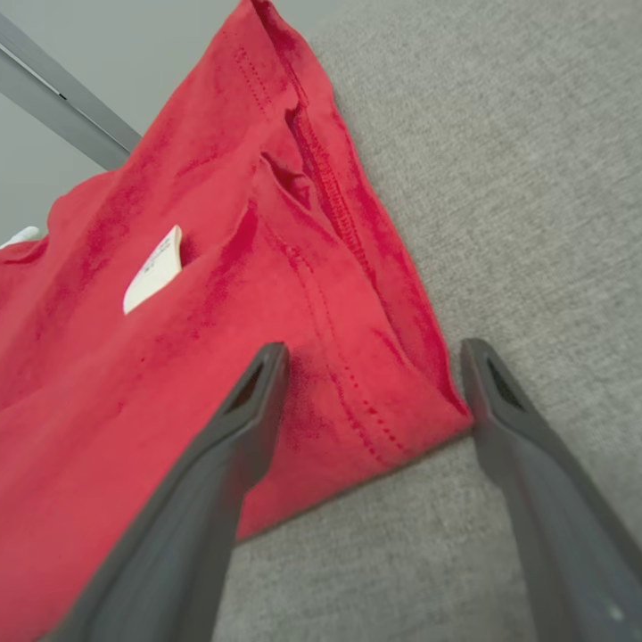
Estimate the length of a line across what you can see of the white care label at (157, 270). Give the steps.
Real span ~ 3.4 cm
Edges: (124, 313), (179, 244)
Span in the image = sqrt((179 - 124)**2 + (313 - 244)**2) = 88 px
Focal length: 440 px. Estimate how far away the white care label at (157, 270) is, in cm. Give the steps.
Depth = focal length * real span / span in the image = 440 * 3.4 / 88 = 17.0 cm
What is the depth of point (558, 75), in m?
0.125
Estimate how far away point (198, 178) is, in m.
0.197
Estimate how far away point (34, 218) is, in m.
0.639
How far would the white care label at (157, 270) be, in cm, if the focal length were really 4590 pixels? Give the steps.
Depth = focal length * real span / span in the image = 4590 * 3.4 / 88 = 177.3 cm
